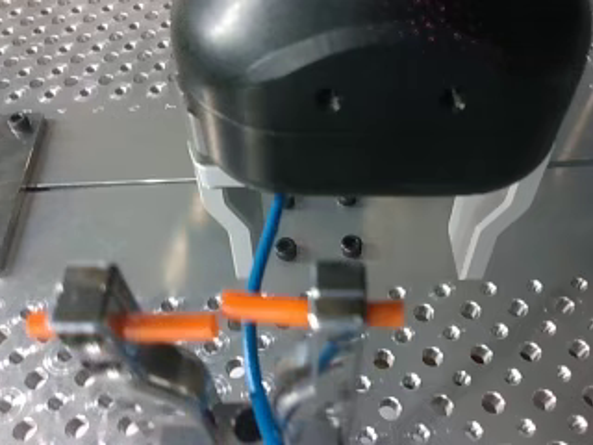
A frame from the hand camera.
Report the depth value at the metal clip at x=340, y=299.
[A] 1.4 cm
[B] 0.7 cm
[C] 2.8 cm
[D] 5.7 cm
D
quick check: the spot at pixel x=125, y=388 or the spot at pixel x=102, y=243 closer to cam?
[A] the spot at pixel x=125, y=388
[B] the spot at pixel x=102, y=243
A
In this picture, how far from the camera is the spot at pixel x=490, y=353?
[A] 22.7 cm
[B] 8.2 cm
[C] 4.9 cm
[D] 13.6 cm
A
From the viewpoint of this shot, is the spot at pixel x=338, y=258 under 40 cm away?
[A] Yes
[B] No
A
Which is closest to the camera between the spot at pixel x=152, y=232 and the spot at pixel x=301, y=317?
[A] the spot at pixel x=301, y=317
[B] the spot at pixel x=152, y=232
A
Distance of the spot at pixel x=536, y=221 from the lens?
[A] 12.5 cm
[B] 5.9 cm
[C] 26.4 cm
C
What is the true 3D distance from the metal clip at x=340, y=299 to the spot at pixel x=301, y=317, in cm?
0.7 cm
